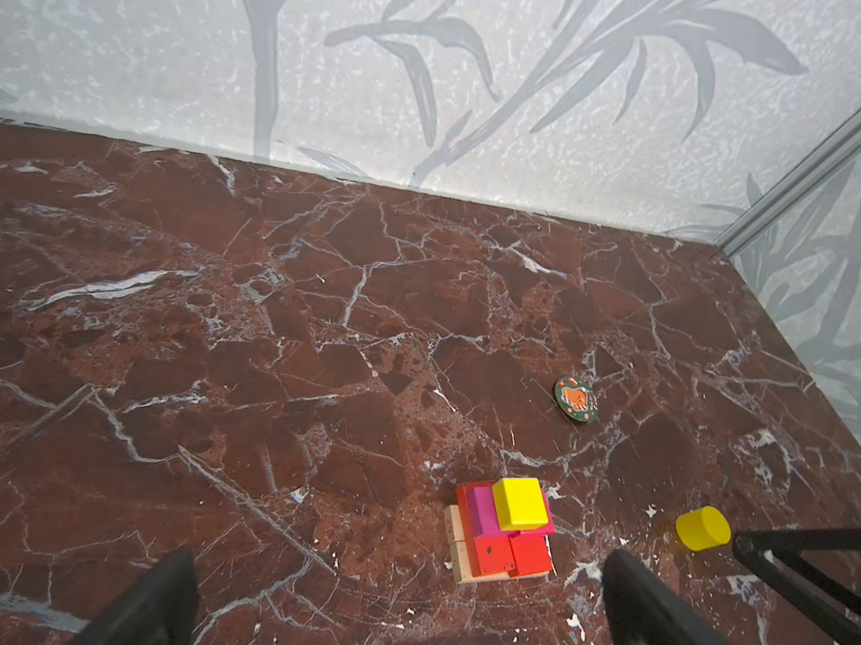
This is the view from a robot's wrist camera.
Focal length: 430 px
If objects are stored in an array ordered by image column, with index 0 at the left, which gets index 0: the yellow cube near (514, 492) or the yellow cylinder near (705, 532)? The yellow cube
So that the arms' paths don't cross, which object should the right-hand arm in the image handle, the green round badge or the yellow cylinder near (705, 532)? The yellow cylinder
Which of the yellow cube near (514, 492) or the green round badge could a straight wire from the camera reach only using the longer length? The green round badge
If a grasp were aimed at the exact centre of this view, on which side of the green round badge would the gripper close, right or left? Left
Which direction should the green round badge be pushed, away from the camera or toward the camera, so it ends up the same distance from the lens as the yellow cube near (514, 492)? Toward the camera
